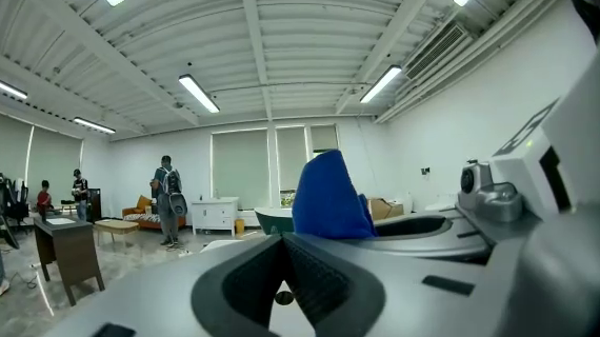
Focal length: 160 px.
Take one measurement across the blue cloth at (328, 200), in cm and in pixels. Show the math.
Physical span: about 4.9 cm
Endpoints: (292, 211), (356, 192)
Apparent span = sqrt((356 - 292)^2 + (211 - 192)^2) = 67 px
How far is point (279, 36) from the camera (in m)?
1.75
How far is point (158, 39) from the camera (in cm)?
140.2
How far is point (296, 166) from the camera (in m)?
4.00
